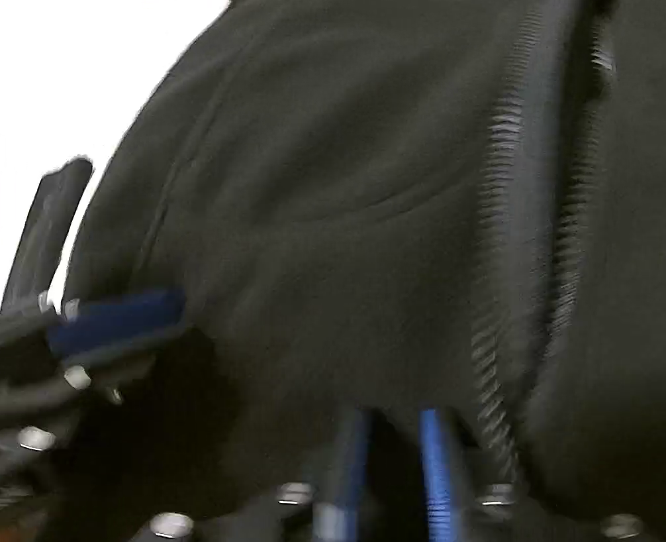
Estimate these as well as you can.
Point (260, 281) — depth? ~15.9 centimetres
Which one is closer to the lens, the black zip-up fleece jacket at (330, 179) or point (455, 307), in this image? point (455, 307)
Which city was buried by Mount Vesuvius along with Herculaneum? Pompeii
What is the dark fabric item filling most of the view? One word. Jacket
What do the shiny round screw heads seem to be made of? They seem to be made of metal.
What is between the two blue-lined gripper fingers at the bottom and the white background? Dark fabric lies between them.
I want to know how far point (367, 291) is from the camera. ~13.6 centimetres
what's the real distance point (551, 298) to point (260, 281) ~10.5 centimetres
